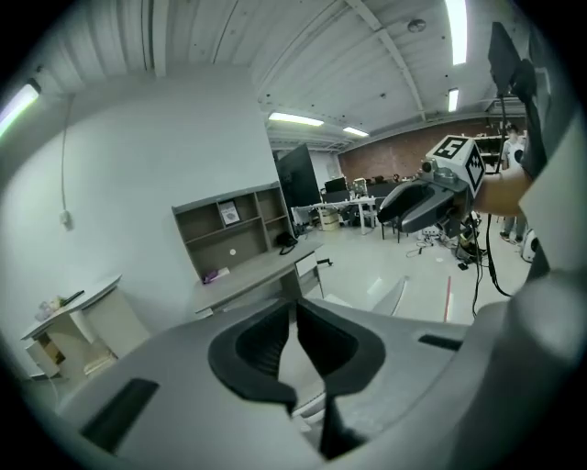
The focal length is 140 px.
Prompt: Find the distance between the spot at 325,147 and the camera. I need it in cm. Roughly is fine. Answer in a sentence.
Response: Measured from the camera, the spot at 325,147 is 480cm away.

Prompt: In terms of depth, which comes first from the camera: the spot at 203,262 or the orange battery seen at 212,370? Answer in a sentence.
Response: I can't tell, because I don't see any orange battery.

